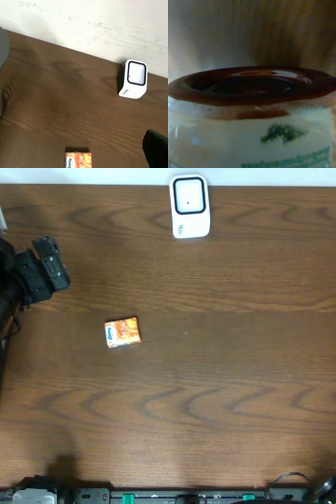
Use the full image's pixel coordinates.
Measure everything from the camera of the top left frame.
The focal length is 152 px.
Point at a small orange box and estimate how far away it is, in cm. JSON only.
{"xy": [78, 160], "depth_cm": 40.3}
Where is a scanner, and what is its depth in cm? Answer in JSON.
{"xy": [134, 79], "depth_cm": 53.1}
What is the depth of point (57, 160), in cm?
41.9
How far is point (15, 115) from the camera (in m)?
0.454
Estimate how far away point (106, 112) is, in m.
0.523
